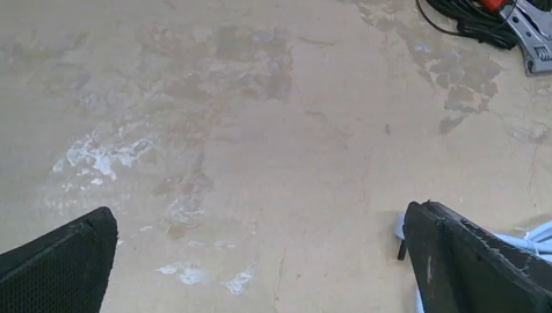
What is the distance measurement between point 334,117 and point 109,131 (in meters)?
0.20

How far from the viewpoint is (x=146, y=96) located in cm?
43.3

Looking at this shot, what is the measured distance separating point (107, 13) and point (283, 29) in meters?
0.17

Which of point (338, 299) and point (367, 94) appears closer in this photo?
point (338, 299)

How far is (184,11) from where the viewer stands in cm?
47.4

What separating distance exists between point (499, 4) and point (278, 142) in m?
0.29

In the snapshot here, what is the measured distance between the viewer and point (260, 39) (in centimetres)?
47.4

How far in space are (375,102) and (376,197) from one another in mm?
94

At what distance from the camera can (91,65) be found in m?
0.44

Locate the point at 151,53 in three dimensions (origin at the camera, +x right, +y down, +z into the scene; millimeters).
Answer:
(-112, -93, 450)

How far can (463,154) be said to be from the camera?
463 mm

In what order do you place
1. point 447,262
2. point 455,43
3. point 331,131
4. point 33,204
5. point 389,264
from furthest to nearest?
point 455,43
point 331,131
point 389,264
point 33,204
point 447,262

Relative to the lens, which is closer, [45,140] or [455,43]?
[45,140]

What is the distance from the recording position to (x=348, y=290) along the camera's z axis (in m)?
0.40

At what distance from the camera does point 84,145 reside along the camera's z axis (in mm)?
409

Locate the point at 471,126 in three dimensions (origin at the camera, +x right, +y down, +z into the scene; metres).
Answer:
(0.191, -0.029, 0.476)

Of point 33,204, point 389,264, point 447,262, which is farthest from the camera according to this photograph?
point 389,264

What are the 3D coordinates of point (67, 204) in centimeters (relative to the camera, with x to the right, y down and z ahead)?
(-15.9, 3.6, 38.9)

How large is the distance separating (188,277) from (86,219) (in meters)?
0.26

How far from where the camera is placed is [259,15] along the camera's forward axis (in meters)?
0.49

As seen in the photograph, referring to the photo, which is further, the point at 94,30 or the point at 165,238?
the point at 94,30

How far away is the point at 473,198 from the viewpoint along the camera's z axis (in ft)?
1.47
